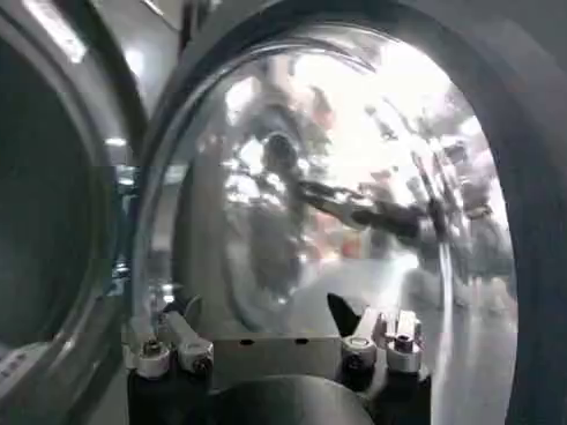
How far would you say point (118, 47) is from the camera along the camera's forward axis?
1.524 ft

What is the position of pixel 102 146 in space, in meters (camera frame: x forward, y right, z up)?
(0.459, -0.227, 0.083)

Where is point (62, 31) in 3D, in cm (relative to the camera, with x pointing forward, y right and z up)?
(39.8, -24.2, 19.8)

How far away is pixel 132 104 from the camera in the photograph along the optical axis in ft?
1.595

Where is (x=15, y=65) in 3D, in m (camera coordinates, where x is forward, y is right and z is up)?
(0.389, -0.291, 0.160)

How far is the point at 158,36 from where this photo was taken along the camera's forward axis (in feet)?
1.789

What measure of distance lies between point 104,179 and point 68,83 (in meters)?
0.118

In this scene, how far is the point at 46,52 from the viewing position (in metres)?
0.392

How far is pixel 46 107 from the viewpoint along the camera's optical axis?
1.394 ft

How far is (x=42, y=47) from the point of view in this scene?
38.8 centimetres

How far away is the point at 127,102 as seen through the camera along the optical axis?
0.480m

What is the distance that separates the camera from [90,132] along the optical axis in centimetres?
44.7

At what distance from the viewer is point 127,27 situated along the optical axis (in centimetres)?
48.2
